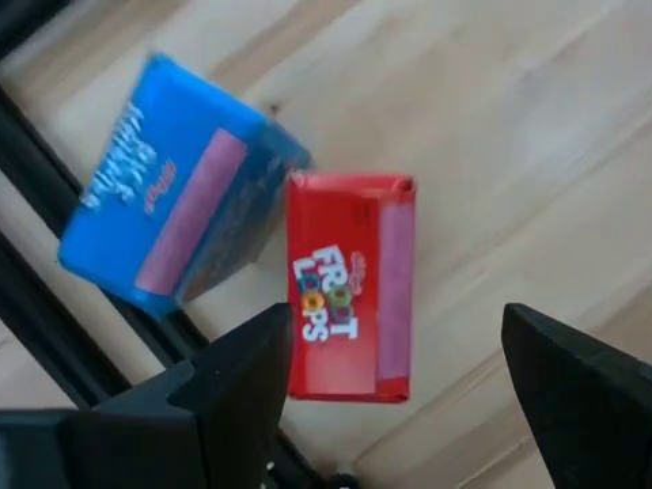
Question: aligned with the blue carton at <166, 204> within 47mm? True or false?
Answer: false

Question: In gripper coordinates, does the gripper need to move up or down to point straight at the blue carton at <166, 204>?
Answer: up

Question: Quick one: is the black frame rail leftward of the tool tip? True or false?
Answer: true

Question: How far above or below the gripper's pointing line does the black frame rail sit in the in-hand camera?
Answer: 16mm up

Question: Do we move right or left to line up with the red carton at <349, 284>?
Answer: left

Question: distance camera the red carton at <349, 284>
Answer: ~136mm

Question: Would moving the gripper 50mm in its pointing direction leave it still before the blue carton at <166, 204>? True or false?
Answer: false

